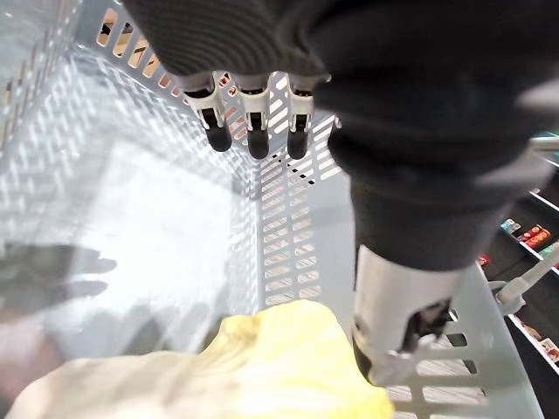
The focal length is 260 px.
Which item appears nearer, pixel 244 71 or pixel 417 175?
pixel 417 175

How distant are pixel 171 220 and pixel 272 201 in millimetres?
124

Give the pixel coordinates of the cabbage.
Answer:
[262, 367]

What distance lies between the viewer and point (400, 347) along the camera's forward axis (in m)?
0.082

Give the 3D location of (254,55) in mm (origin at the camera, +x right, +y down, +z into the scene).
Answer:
(-9, -46, 76)

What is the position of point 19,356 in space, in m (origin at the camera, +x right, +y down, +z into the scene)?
(-0.145, 0.075, 0.141)

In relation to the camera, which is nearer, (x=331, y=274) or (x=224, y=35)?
(x=224, y=35)

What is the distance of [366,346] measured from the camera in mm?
89

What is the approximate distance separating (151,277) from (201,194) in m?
0.109

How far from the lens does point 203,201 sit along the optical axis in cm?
29.6

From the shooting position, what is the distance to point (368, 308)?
3.20 inches

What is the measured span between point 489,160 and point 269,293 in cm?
25.5

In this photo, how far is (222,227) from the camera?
0.985ft

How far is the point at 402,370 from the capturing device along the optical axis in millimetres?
89

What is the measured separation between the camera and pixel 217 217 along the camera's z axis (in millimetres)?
301

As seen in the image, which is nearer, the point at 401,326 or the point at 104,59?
the point at 401,326

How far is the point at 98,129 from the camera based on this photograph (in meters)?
0.242

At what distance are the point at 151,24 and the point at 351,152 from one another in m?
0.064
